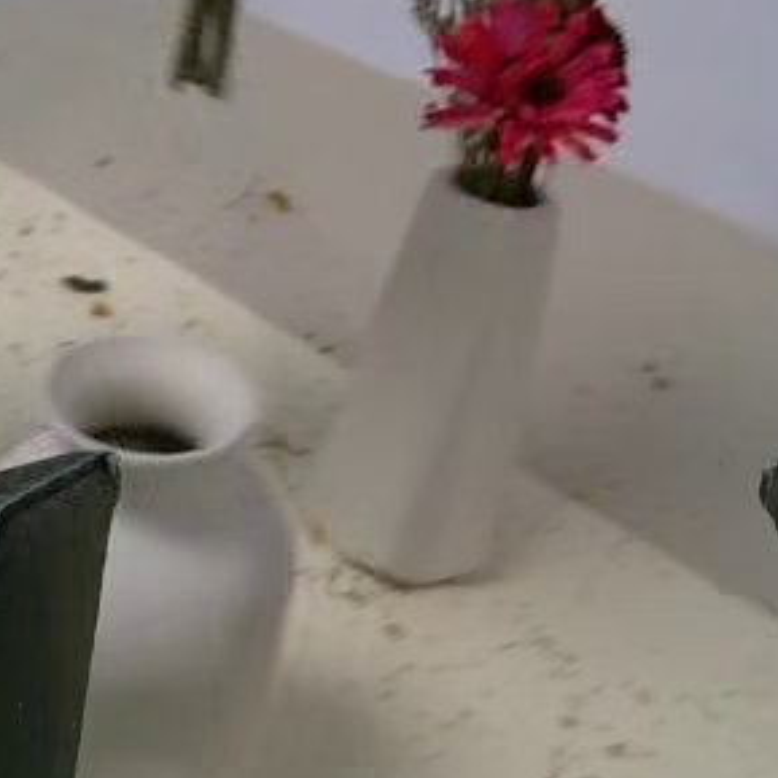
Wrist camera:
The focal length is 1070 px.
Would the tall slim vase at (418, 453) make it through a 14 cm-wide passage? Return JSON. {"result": true}
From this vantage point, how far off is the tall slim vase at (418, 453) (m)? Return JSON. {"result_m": 0.362}
